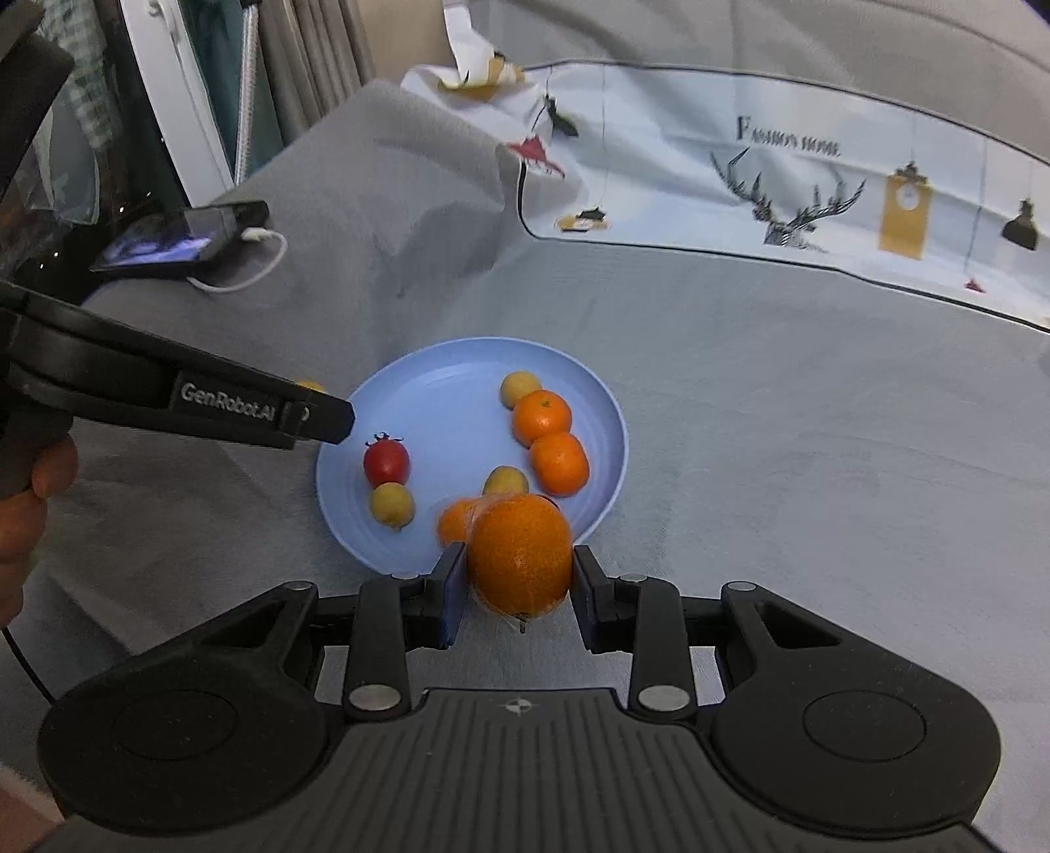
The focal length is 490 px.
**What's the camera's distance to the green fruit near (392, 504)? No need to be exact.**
roughly 28 cm

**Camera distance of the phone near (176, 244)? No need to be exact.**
roughly 25 cm

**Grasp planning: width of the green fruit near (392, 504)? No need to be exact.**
roughly 3 cm

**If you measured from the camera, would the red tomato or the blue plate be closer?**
the red tomato

